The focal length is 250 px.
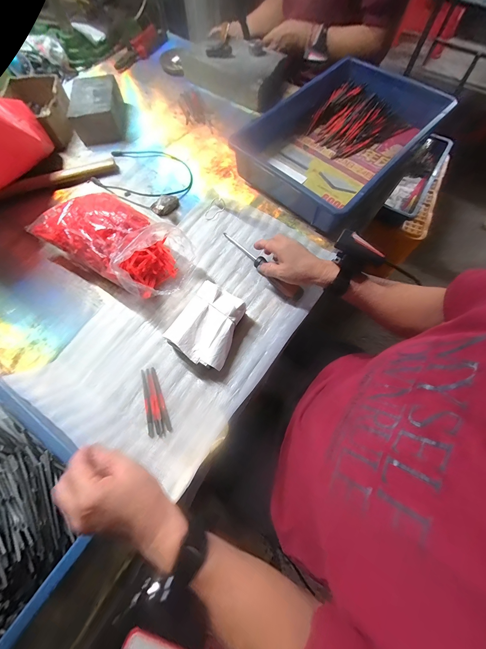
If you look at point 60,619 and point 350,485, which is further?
point 60,619

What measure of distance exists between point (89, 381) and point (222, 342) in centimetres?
22.8

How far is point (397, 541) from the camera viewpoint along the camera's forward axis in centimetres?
16.6

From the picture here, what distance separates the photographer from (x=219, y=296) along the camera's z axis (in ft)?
1.387

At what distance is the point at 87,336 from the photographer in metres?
0.453

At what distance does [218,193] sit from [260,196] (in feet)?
0.304

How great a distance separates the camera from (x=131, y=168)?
59.8cm

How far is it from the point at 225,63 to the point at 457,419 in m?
0.905

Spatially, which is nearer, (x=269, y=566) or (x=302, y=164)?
(x=269, y=566)

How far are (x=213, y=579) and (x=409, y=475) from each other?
0.197 metres

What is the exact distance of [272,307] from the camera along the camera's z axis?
1.510 feet

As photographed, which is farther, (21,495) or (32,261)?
(32,261)

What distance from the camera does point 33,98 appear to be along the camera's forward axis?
2.116 ft

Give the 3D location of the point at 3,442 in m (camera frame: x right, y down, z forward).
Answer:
(-0.313, 0.155, 0.333)

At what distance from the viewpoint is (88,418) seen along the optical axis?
0.379m

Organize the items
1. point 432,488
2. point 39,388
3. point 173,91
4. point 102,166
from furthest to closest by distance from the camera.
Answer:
point 173,91, point 102,166, point 39,388, point 432,488

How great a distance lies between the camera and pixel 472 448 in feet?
0.528

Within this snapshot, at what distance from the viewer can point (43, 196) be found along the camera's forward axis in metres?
0.557

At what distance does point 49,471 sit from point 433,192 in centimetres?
133.3

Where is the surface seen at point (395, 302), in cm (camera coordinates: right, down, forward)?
(21.9, -3.2, 36.6)

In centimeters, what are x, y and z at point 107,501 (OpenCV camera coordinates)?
(-12.2, 15.8, 22.8)

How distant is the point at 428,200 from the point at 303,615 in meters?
1.192

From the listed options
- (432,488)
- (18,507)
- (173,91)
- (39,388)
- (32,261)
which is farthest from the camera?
(173,91)
